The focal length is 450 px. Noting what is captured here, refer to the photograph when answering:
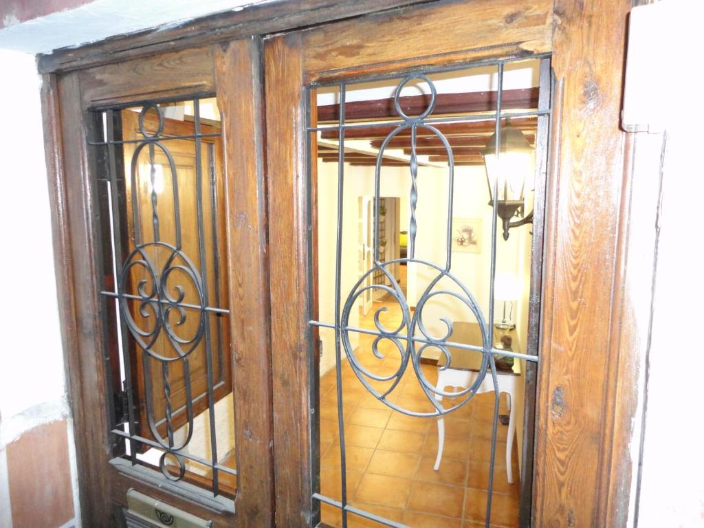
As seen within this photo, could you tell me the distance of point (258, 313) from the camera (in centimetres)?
113

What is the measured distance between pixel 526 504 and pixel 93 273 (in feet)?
4.44

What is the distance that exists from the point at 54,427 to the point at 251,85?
4.16 ft

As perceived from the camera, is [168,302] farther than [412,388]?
No

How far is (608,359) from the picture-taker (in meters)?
0.80

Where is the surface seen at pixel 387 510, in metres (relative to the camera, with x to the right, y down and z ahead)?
(0.23, 1.60, 2.92)

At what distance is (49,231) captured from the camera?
4.74 ft

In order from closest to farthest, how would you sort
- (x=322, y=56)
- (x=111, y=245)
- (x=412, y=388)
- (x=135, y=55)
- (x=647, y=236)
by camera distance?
(x=647, y=236) → (x=322, y=56) → (x=135, y=55) → (x=111, y=245) → (x=412, y=388)

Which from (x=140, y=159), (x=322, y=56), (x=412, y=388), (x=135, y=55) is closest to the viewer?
(x=322, y=56)

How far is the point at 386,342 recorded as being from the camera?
6.43 meters

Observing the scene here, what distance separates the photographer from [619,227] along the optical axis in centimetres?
77

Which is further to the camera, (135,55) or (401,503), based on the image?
(401,503)

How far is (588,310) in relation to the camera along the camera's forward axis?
81 cm

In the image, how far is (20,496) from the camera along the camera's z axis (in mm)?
1374

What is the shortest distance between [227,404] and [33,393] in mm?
1947

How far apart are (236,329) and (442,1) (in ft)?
2.87

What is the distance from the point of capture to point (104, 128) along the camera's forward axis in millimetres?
1384

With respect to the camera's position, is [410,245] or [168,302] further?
[168,302]

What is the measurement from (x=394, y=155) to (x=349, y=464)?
2.72 meters

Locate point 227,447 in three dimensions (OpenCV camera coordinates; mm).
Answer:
(-928, 1370, 3354)

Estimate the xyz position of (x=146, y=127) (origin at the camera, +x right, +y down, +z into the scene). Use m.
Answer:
(-0.95, -0.63, 2.08)

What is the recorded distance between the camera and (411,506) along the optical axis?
116 inches

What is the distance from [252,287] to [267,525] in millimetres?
634
